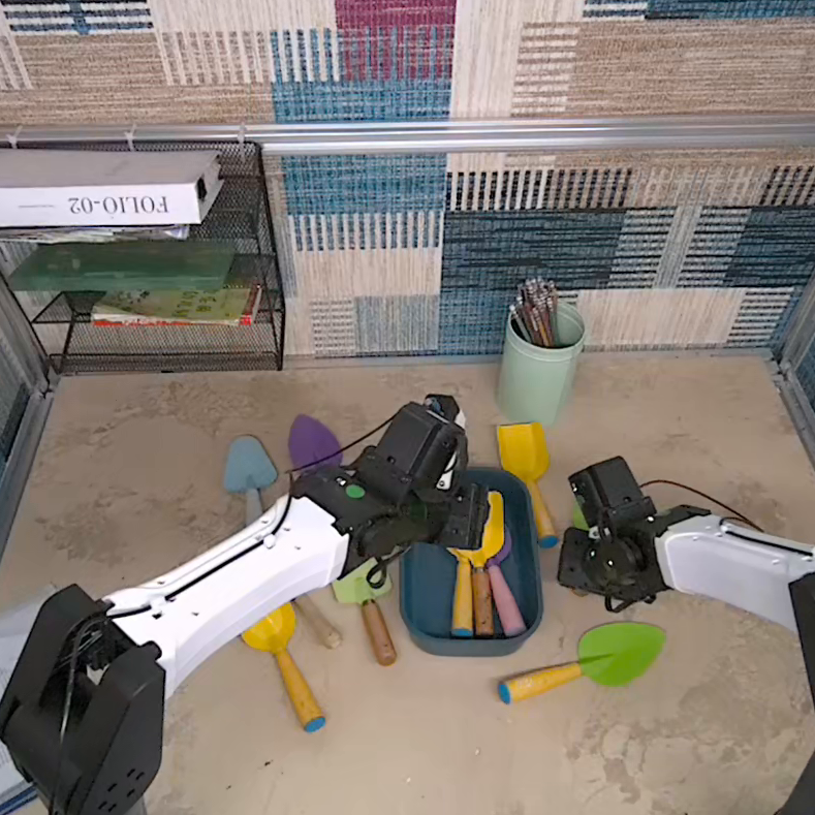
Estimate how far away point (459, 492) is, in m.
0.765
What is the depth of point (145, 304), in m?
1.022
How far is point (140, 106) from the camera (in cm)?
93.7
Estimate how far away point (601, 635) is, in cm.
94.0
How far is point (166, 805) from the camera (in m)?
0.829
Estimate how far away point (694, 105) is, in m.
0.955
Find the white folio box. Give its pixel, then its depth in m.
(67, 195), 0.802 m
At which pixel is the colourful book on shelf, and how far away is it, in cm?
(212, 306), 102.5 cm
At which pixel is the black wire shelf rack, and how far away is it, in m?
(207, 298), 1.043 m
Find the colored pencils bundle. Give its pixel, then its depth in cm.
(535, 306), 105.4 cm
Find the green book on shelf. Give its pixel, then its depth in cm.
(46, 269), 101.1 cm
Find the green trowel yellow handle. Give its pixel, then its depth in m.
(613, 655), 0.924 m
